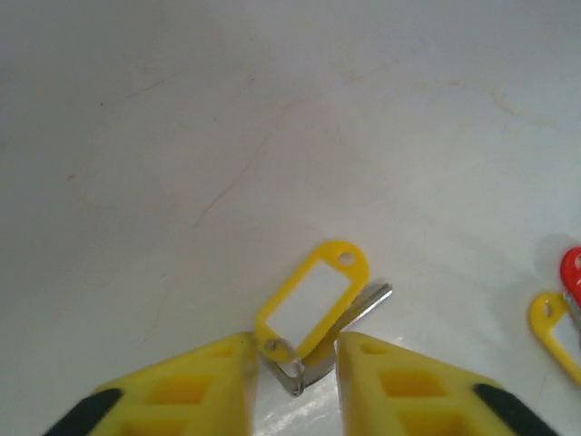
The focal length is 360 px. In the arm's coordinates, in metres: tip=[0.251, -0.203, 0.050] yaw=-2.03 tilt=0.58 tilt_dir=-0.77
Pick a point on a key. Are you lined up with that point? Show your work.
Key: at (369, 302)
Where the gripper would land: (278, 325)
Gap right in the image ≈ 0.034 m
Gap up in the image ≈ 0.007 m
Image right, in the arm's axes = (cos(yaw), sin(yaw)) = (cos(-2.03), sin(-2.03)) = (-0.443, -0.896)
Image up, in the arm's axes = (-sin(yaw), cos(yaw)) = (0.896, -0.443)
Move = gap right × image right + gap up × image up = 0.034 × (-0.443, -0.896) + 0.007 × (0.896, -0.443) = (-0.009, -0.034) m
Goal = tip + move = (0.251, -0.203) + (-0.009, -0.034) = (0.242, -0.237) m
Length of the move = √((-0.009)² + (-0.034)²) = 0.035 m
Lined up (within 0.02 m)? 0.035 ≥ 0.02, so no
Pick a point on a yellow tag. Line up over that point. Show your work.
Yellow tag: at (314, 300)
Where the gripper would land: (278, 325)
Gap right in the image ≈ 0.013 m
Gap up in the image ≈ 0.008 m
Image right, in the arm's axes = (cos(yaw), sin(yaw)) = (cos(-2.03), sin(-2.03)) = (-0.443, -0.896)
Image up, in the arm's axes = (-sin(yaw), cos(yaw)) = (0.896, -0.443)
Move = gap right × image right + gap up × image up = 0.013 × (-0.443, -0.896) + 0.008 × (0.896, -0.443) = (0.001, -0.015) m
Goal = tip + move = (0.251, -0.203) + (0.001, -0.015) = (0.252, -0.218) m
Length of the move = √(0.001² + (-0.015)²) = 0.015 m
Lined up already (within 0.02 m)? 0.015 < 0.02, so yes
